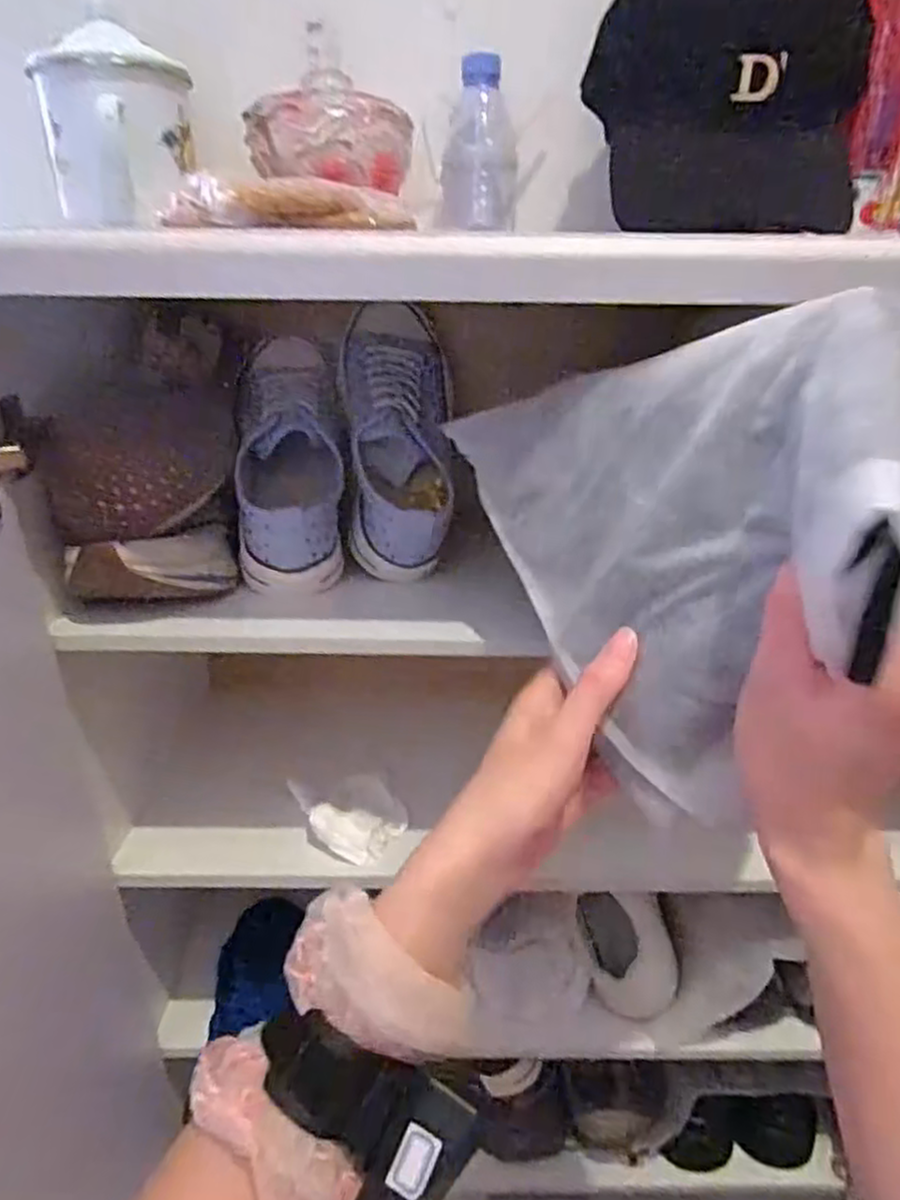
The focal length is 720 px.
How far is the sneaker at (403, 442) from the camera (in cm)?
59.2
